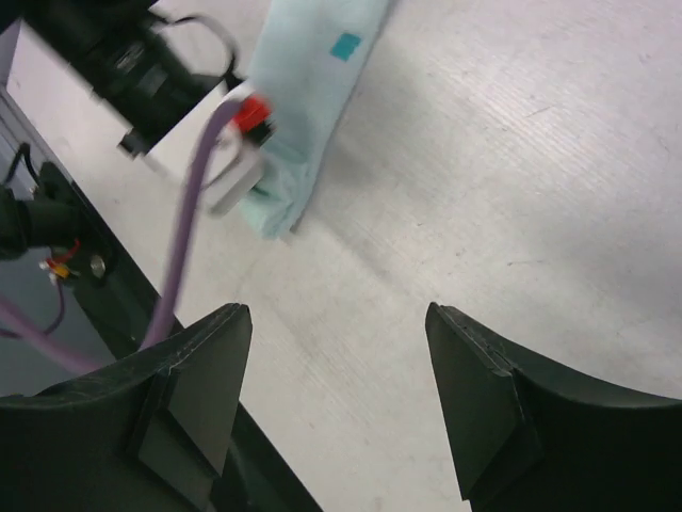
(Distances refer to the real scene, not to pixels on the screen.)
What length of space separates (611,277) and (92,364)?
61.2 cm

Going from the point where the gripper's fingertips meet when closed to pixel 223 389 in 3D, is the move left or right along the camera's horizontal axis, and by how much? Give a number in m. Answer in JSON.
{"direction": "left", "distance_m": 0.029}

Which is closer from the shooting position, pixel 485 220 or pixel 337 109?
pixel 485 220

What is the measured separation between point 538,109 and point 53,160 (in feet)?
2.005

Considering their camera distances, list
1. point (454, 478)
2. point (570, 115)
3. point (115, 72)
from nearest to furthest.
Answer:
point (115, 72) → point (570, 115) → point (454, 478)

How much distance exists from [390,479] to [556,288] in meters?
0.210

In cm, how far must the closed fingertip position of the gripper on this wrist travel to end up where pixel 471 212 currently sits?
18.7

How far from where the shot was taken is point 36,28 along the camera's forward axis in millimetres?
221

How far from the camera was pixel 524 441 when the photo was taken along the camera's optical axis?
0.070 meters

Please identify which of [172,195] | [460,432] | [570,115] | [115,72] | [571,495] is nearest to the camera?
[571,495]

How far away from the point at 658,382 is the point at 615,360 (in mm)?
25

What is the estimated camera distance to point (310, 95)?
0.358m

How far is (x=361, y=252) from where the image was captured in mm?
348

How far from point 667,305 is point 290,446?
329 mm

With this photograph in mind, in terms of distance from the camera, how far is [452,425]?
0.379 feet

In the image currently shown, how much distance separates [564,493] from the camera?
0.204 ft

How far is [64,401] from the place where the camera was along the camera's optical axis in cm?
6.2

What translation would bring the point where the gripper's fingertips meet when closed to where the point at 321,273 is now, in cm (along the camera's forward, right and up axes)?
(22.1, -1.2, 0.2)

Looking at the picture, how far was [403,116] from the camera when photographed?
0.319m

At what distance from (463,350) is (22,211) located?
0.569m

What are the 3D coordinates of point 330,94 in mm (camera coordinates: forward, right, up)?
(348, -7, 133)

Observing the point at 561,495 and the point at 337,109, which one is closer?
the point at 561,495

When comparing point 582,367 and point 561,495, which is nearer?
point 561,495

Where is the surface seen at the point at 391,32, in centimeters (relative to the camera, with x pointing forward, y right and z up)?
(31.8, 4.0, 16.9)

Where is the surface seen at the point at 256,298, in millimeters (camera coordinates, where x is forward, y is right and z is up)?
(411, -81, -43)

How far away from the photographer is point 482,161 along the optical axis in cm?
29.4

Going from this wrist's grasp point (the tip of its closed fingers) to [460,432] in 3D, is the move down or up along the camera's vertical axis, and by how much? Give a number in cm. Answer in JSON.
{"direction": "down", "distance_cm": 2.7}
